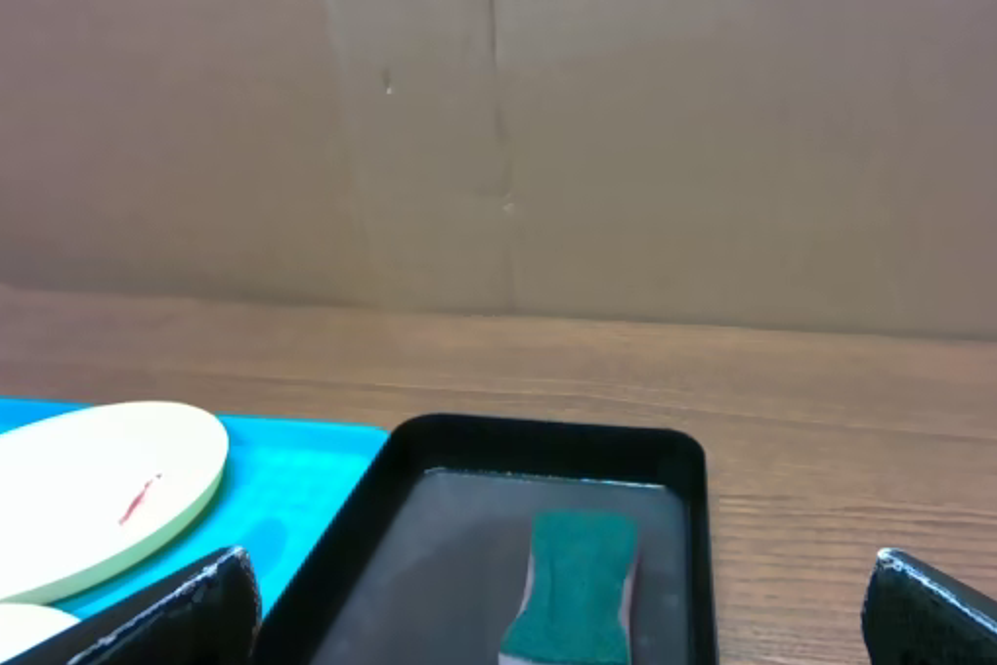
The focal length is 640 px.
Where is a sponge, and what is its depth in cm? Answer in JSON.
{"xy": [565, 654], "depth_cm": 25.8}
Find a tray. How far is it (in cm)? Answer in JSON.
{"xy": [391, 617], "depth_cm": 30.9}
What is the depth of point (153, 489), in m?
0.396
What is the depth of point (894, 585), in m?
0.086
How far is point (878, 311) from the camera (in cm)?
58.1
